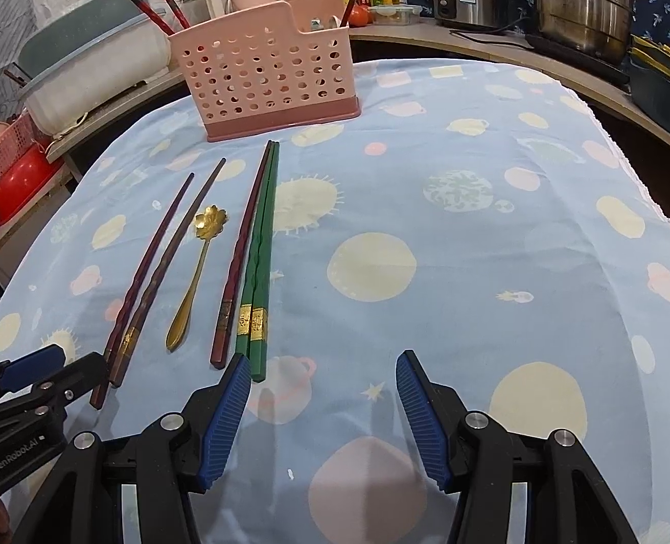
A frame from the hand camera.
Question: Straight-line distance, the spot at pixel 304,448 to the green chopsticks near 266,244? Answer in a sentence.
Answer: The distance from the spot at pixel 304,448 to the green chopsticks near 266,244 is 0.128 meters.

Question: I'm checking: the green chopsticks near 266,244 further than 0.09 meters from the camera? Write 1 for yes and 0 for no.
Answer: 1

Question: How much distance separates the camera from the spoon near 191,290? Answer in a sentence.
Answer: The distance between the lens and the spoon near 191,290 is 0.191 meters.

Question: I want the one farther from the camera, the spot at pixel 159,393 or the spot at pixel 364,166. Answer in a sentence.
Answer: Of the spot at pixel 159,393 and the spot at pixel 364,166, the one sitting further away is the spot at pixel 364,166.

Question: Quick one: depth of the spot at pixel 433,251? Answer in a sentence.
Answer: The spot at pixel 433,251 lies at roughly 0.180 meters from the camera.

